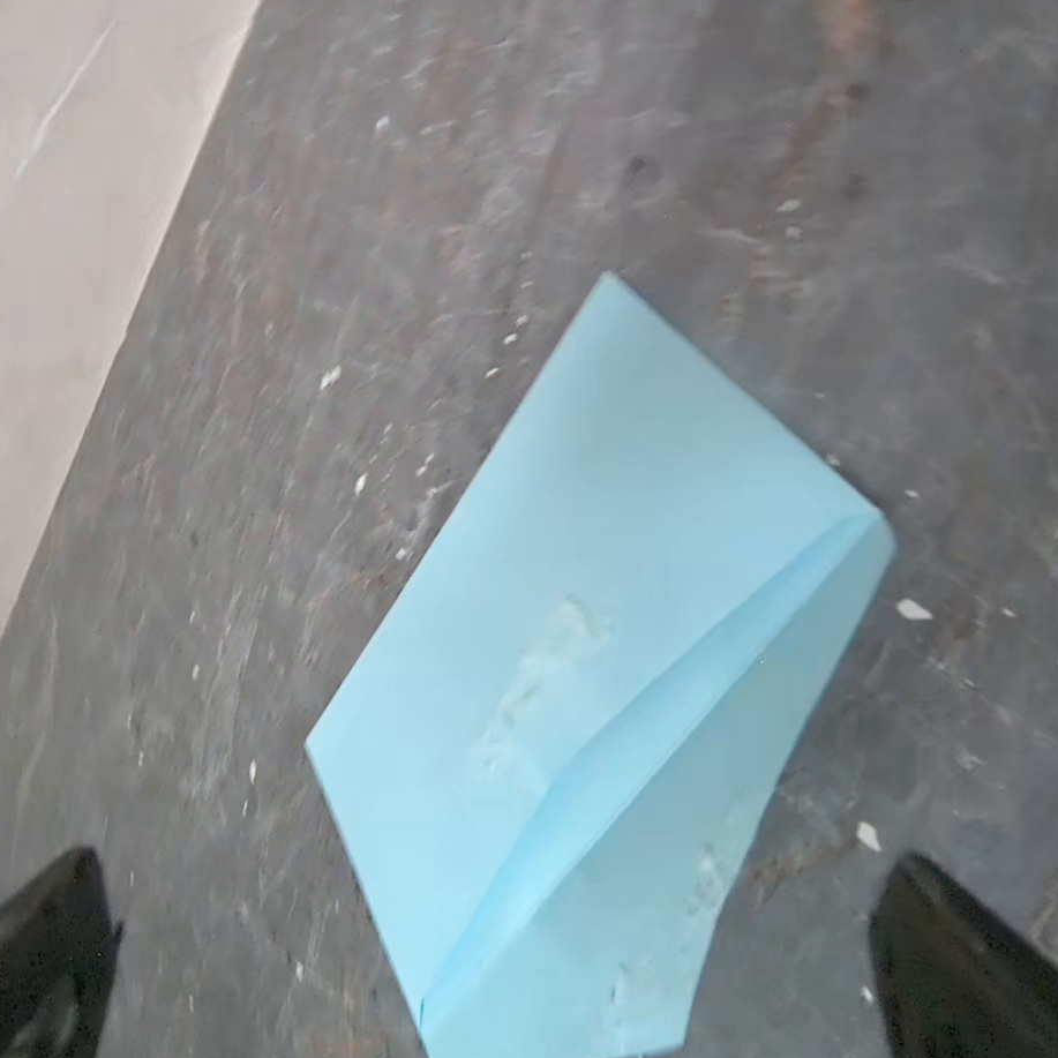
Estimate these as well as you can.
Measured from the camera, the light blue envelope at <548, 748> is 0.240 m away.
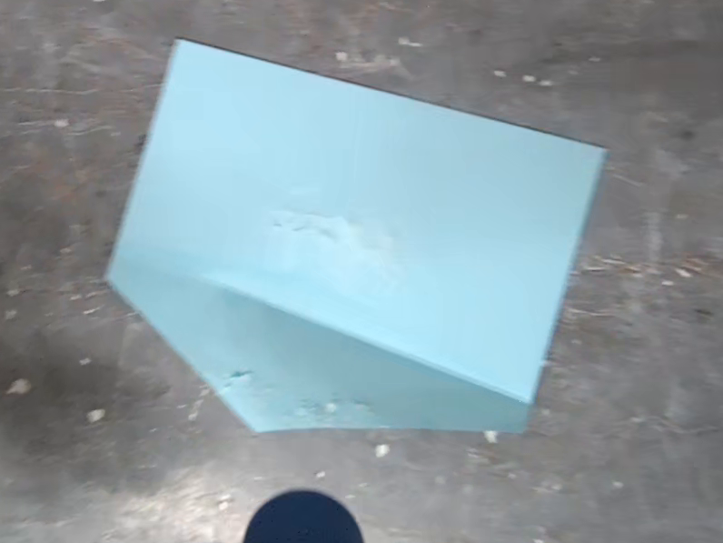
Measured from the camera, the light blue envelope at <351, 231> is 0.295 m away.
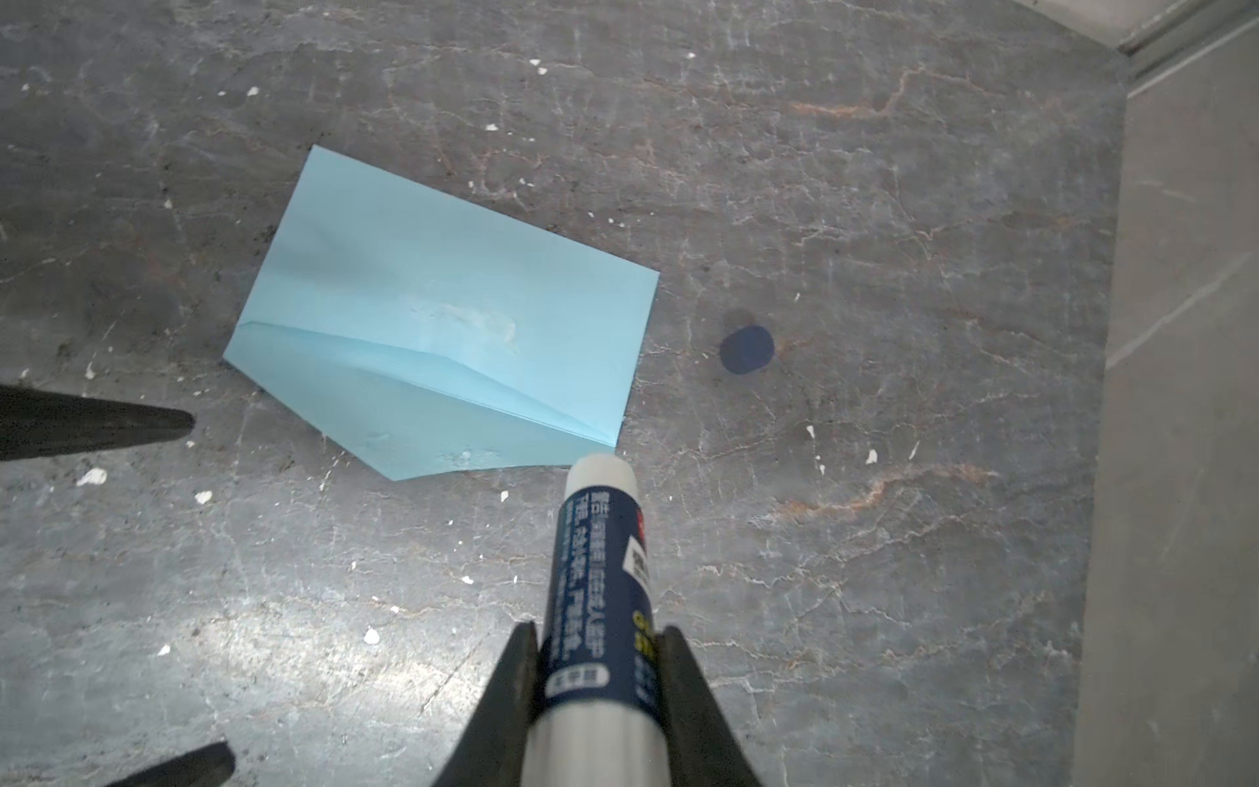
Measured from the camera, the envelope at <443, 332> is 0.260 m away.
